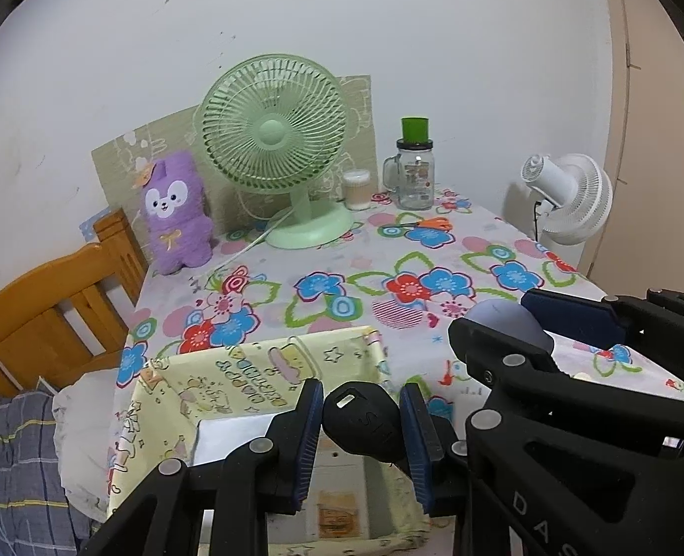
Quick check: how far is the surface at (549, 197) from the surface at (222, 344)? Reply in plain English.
Straight-line distance, the surface at (549, 197) to the surface at (222, 344): 84.7 cm.
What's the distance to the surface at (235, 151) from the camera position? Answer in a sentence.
Seen from the camera, the surface at (235, 151) lies at a depth of 38.6 cm.
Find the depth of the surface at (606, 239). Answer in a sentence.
Measured from the camera, the surface at (606, 239) is 96.2 cm away.
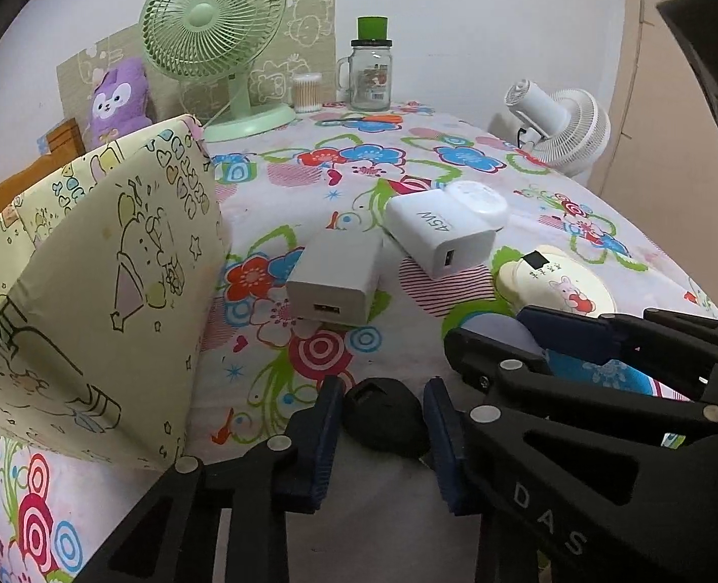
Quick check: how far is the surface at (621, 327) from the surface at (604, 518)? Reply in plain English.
Straight-line distance, the surface at (621, 327) to the surface at (604, 518): 9.4 cm.
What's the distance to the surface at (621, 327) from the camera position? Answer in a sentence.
Seen from the camera, the surface at (621, 327) lies at a depth of 9.1 cm.
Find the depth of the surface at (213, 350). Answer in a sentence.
Measured from the camera, the surface at (213, 350) is 14.3 cm away.
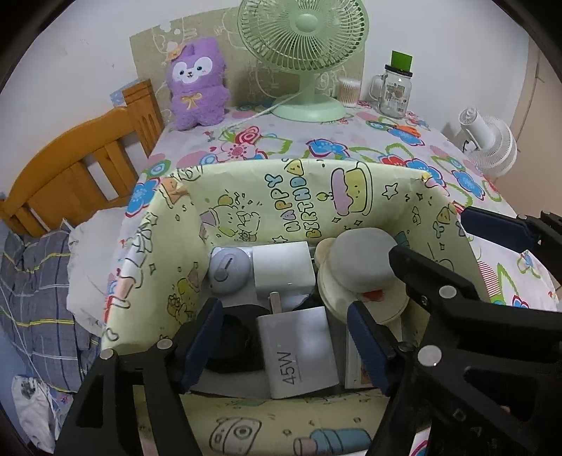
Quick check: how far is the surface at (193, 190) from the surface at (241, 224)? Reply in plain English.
Straight-line distance, the surface at (193, 190) to the surface at (241, 224): 4.7 cm.
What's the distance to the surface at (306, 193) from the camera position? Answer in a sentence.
Seen from the camera, the surface at (306, 193) lies at a depth of 14.7 cm.
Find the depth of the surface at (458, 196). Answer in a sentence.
Measured from the camera, the surface at (458, 196) is 26.0 cm away.
